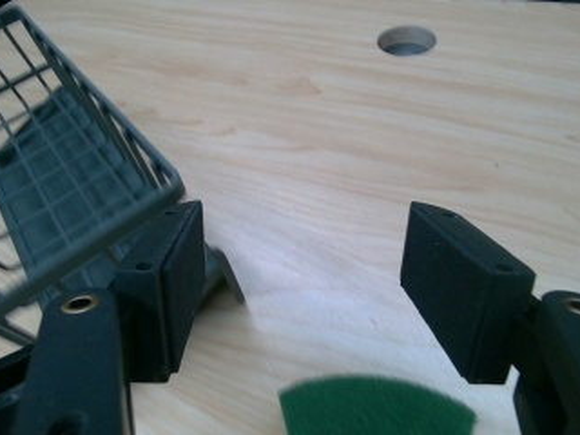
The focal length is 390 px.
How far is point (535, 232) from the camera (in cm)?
21.5
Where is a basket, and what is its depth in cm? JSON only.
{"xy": [48, 133], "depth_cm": 30.9}
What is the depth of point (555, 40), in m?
0.31
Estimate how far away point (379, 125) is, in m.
0.28
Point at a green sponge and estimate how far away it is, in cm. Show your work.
Pixel: (336, 405)
Edges: (281, 405), (463, 405)
Apparent size = 463 - 281 = 182 px
Physical size: about 7.0 cm
Distance from the camera = focal length * physical size / apparent size = 390 * 7.0 / 182 = 15.0 cm
